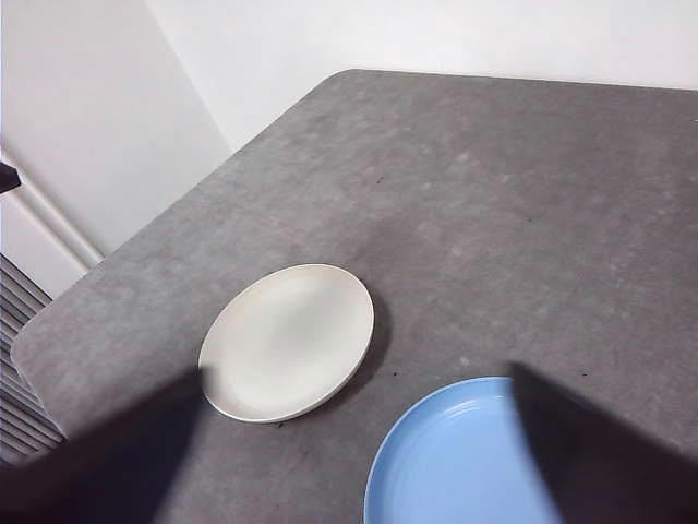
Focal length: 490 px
[request] Could you tell me the width of the white plate at 289,342?
[reply] 20 centimetres
[request] Can you tell me whether the blue plate at 469,464 or the white plate at 289,342 is closer to the camera?
[reply] the blue plate
